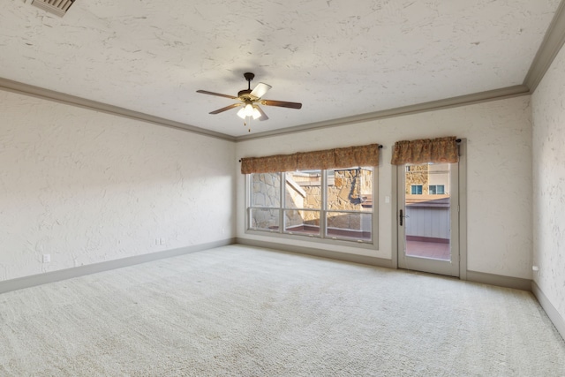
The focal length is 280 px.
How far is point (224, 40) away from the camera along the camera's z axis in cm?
257

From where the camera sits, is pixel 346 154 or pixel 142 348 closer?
pixel 142 348

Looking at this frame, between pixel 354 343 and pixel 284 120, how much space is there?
3987mm

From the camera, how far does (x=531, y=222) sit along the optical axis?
3.55 meters

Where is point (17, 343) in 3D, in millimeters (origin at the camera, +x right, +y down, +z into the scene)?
(-2251, 1319, 2342)

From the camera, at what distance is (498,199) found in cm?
377

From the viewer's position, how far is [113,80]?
3.51m

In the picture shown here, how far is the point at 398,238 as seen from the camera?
15.0 ft

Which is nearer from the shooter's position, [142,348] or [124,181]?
[142,348]

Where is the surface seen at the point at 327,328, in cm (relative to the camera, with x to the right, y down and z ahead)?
(43, 132, 260)

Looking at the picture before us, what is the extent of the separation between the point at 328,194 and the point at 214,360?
393cm

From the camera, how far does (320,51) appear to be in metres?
2.78

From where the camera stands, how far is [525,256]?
359cm

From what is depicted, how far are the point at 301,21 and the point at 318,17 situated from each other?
14 cm

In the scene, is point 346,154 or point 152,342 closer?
point 152,342

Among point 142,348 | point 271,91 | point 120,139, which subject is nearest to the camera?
point 142,348

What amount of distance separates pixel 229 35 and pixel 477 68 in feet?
9.01

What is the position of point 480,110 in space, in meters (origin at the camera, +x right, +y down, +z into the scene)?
(2.81, -1.10, 3.91)

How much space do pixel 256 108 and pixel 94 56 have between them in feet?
5.82

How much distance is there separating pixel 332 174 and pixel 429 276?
7.97 feet

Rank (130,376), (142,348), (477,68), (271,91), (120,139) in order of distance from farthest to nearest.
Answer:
1. (120,139)
2. (271,91)
3. (477,68)
4. (142,348)
5. (130,376)

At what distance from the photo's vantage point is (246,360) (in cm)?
213

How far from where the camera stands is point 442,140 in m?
4.12
